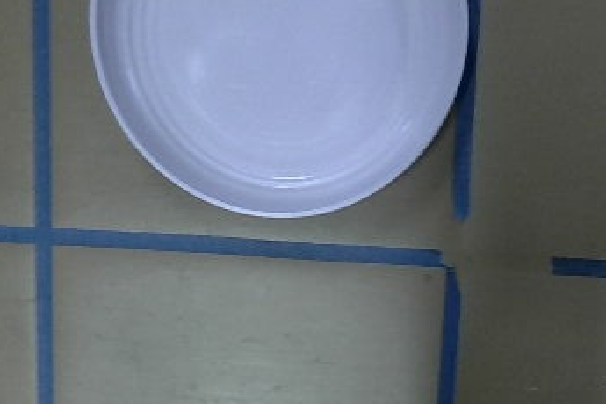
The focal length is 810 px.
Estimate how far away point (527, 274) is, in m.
0.472
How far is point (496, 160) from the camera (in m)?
0.462
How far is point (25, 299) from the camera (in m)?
0.478
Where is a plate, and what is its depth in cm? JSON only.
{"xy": [278, 39], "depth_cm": 44.9}
